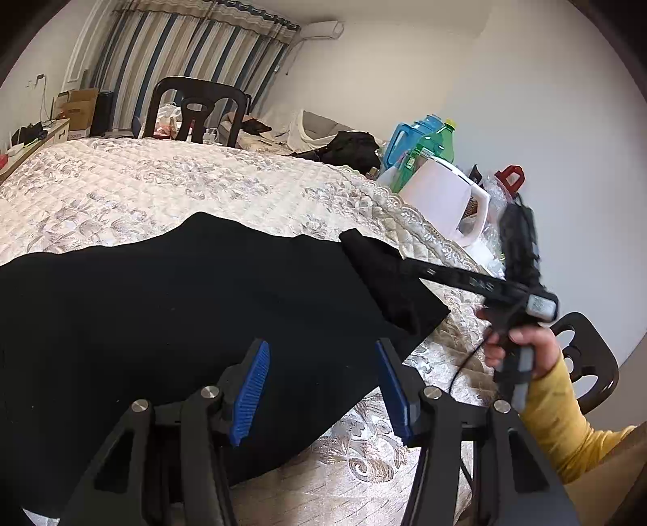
What is the distance between the camera and the point at (277, 222)?
Answer: Around 12.8 inches.
The point at (295, 278) vs the quilted floral bed seen at (162, 182): is the first one farther from the camera? Return a boolean.
Answer: false
Looking at this photo, what's the depth of the point at (309, 351)?
Answer: 6.9 inches or so.
What is the true 3D distance from the point at (406, 462) to the quilted floral bed seen at (162, 182)?
Answer: It's about 16.5 inches.
please estimate depth for the point at (307, 476)
Answer: It's about 4.3 inches away.
please estimate depth for the point at (406, 462)
Answer: The camera is 5.2 inches from the point at (406, 462).
how about the point at (318, 396), is it farther than 3.7 inches from the camera
Return a boolean.
Answer: true
what is distance of the point at (201, 129) to the camera
Answer: Estimated at 28.2 inches.
